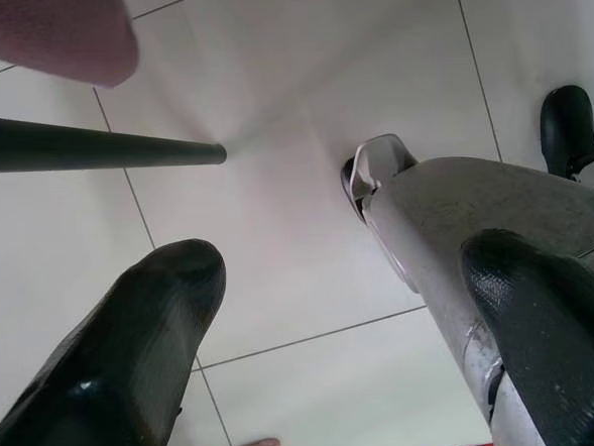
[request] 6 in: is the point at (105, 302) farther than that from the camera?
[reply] No.
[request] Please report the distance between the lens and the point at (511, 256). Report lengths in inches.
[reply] 3.1 in.
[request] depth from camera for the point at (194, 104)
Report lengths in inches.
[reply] 24.7 in.
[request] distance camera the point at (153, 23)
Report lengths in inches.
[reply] 23.9 in.
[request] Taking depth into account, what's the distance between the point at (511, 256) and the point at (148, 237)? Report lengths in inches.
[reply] 26.1 in.
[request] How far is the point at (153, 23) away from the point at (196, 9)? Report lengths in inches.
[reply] 2.7 in.
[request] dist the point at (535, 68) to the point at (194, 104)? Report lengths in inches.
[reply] 19.9 in.
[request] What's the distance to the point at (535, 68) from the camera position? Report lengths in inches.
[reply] 22.8 in.
